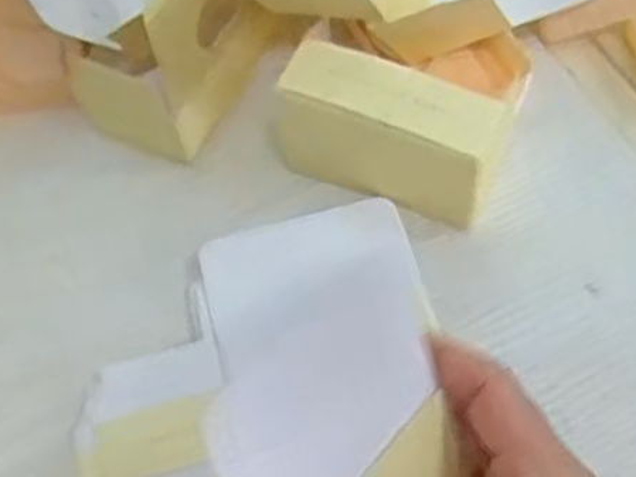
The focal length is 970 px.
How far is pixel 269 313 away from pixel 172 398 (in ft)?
0.185

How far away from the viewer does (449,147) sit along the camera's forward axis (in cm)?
41.3

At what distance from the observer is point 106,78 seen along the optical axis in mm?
459

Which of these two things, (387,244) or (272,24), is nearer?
(387,244)

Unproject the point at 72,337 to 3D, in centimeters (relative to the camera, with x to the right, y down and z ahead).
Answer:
(-11.0, 4.5, 43.9)

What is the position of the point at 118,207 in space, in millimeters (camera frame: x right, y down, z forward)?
(-96, -15, 477)

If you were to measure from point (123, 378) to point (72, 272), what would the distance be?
0.208 feet

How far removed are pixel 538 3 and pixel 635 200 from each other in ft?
0.361

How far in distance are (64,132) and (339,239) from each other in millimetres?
159

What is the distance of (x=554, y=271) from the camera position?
1.459 ft

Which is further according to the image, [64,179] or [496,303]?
[64,179]

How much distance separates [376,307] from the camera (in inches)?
17.12

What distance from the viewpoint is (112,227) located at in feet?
1.547

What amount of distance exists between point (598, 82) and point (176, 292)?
9.38 inches

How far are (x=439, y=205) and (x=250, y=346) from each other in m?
0.106

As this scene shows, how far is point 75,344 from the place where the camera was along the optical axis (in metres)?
0.436

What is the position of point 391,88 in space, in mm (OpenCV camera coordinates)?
(32, -64, 423)

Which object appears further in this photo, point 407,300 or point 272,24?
point 272,24

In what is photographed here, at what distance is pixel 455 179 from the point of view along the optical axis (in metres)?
0.421

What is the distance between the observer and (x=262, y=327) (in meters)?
0.429

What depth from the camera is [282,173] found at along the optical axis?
473mm
